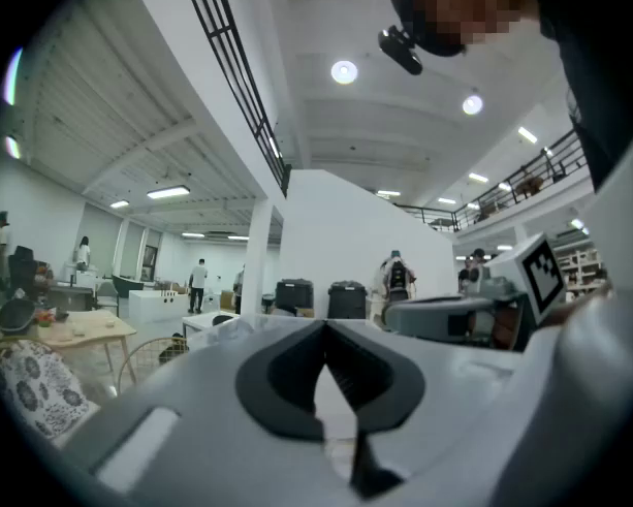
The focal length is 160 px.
Q1. Need to know the nearer one: the distant people @ <199, 285> or the surface at <326, 383>.
A1. the surface at <326, 383>

Q2. the surface at <361, 251> vs the surface at <430, 315>, which is further away
A2. the surface at <361, 251>

Q3. How far back from the lens is the surface at <307, 204>?
A3. 3.4 m

Q4. What depth would a depth sensor at the camera report for the surface at <346, 283>?
A4. 2.5 m

Q5. what depth is the surface at <329, 176> at
A5. 3.6 m

Q6. How far from the surface at <307, 204> is the distant people @ <199, 285>?
A6. 4.1 m

Q7. Give the depth of the surface at <325, 238> relative to the camera.
A7. 3.2 m

Q8. I want to know how far the surface at <325, 238> is from the surface at <430, 315>.
A8. 3.1 m

